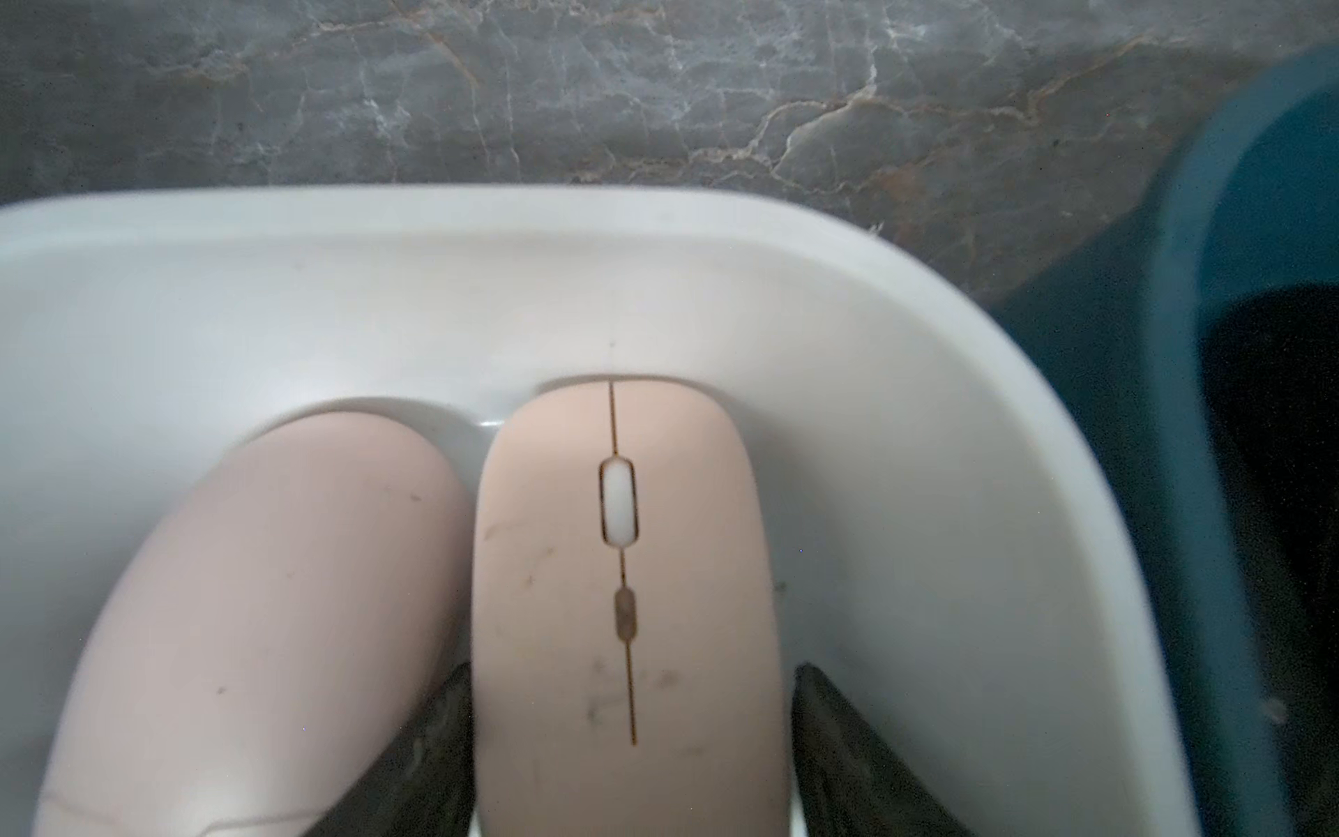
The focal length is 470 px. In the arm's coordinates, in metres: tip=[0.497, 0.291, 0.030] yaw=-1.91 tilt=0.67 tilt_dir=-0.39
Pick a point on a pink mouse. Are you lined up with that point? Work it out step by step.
Pink mouse: pixel (624, 551)
Going straight down, the gripper lands at: (647, 686)
Gap right in the image ≈ -0.004 m
Gap up in the image ≈ 0.026 m
Image right, in the arm's axes = (cos(yaw), sin(yaw)) = (cos(-1.91), sin(-1.91)) = (-0.333, -0.943)
Image up, in the arm's axes = (-sin(yaw), cos(yaw)) = (0.943, -0.333)
Move = gap right × image right + gap up × image up = -0.004 × (-0.333, -0.943) + 0.026 × (0.943, -0.333) = (0.026, -0.005) m
Goal = tip + move = (0.497, 0.291) + (0.026, -0.005) = (0.523, 0.286) m
Distance to move = √(0.026² + (-0.005)²) = 0.026 m
Lined up (within 0.02 m)? 0.026 ≥ 0.02, so no
